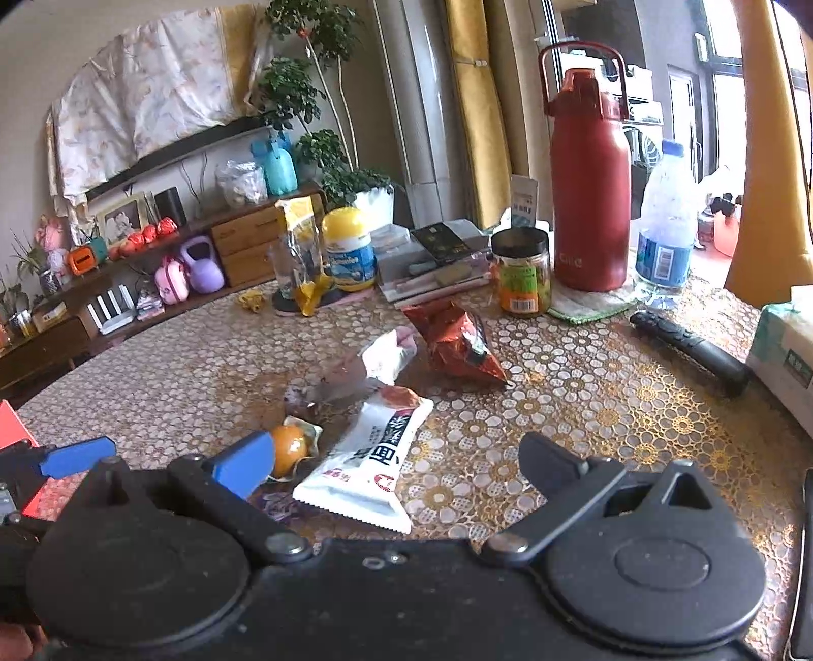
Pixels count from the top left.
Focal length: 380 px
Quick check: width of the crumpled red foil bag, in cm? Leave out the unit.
4.4
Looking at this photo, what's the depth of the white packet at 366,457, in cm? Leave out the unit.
22.3
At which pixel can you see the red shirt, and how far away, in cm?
Not in the image.
